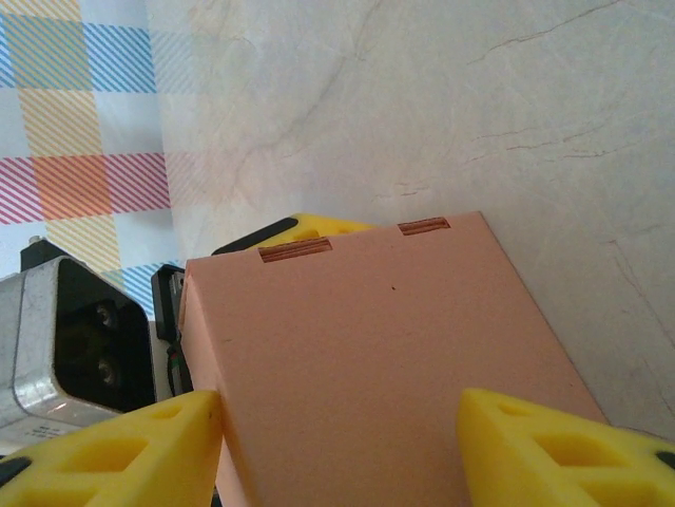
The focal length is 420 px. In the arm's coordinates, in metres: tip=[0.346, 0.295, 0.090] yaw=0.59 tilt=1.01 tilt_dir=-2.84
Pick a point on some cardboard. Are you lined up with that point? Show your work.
Cardboard: pixel (341, 345)
Where the gripper would land, going straight down: (426, 377)
Error right in the image ≈ -0.010 m
Error up in the image ≈ 0.010 m
Image right, in the arm's axes = (cos(yaw), sin(yaw)) = (cos(0.59), sin(0.59)) = (0.831, 0.556)
Image up, in the arm's axes = (-sin(yaw), cos(yaw)) = (-0.556, 0.831)
Move = error right · image right + error up · image up = -0.010 · (0.831, 0.556) + 0.010 · (-0.556, 0.831) = (-0.014, 0.003) m
New position = tip + move = (0.346, 0.295) + (-0.014, 0.003) = (0.332, 0.298) m
Distance to move = √((-0.014)² + 0.003²) = 0.014 m
Lined up (within 0.02 m)? 0.014 < 0.02, so yes
